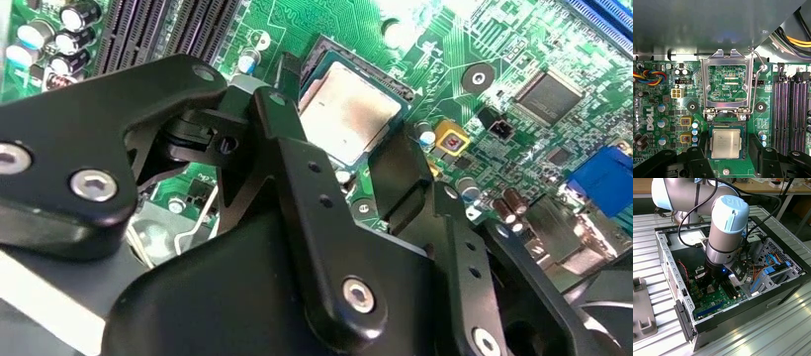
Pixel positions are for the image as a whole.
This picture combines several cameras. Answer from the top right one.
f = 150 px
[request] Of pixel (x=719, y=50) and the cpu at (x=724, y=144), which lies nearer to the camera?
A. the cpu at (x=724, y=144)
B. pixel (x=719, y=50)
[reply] B
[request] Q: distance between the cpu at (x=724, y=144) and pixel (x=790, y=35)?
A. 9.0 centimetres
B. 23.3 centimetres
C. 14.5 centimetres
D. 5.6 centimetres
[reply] C
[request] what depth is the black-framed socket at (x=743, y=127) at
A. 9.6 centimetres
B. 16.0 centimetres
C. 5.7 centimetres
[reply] B
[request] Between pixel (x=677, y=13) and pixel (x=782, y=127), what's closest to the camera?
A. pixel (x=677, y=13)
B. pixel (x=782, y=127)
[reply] A
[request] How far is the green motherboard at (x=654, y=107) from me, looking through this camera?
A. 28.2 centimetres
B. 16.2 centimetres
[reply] B
